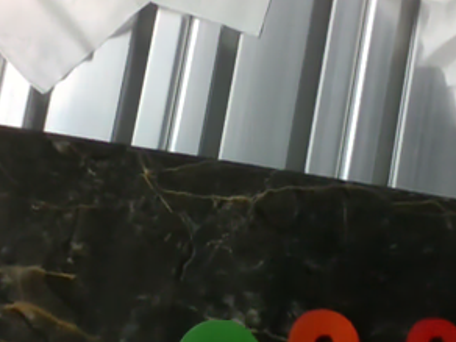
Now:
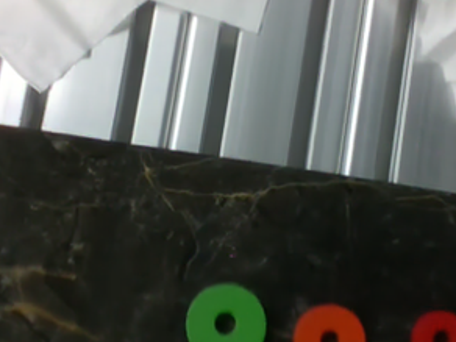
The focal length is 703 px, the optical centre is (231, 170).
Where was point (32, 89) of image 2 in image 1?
[35, 91]
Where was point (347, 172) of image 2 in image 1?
[345, 176]
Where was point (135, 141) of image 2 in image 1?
[134, 143]
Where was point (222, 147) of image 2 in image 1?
[221, 150]
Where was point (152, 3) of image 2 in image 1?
[154, 7]
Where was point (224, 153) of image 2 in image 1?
[222, 156]
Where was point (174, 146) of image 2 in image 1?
[173, 148]
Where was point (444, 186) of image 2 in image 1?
[443, 191]
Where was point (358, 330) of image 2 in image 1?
[352, 335]
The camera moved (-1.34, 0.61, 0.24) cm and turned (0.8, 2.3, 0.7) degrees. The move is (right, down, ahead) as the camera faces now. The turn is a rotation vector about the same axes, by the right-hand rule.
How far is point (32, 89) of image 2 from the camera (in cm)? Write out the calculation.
Match in image 1: (35, 91)
Lens distortion: small
With the camera's turn undone = (35, 91) rotated by (-0.8, -2.3, -0.7) degrees = (4, 103)
Disparity in x = 4 - 32 = -28 px
Pixels from centre = 4 - 231 = -227 px
Depth = (focal length * move right - pixels from centre * move ahead) / disparity = (703 * (-1.34) - (-227) * 0.24) / (-28) = (-942.02 - (-54.48)) / (-28) = -887.54 / (-28) = 31.7 cm
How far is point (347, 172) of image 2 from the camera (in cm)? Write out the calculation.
Match in image 1: (345, 176)
Lens distortion: small
With the camera's turn undone = (345, 176) rotated by (-0.8, -2.3, -0.7) degrees = (316, 185)
Disparity in x = 316 - 347 = -31 px
Pixels from centre = 316 - 231 = 85 px
Depth = (focal length * move right - pixels from centre * move ahead) / disparity = (703 * (-1.34) - 85 * 0.24) / (-31) = (-942.02 - 20.4) / (-31) = -962.42 / (-31) = 31.0 cm
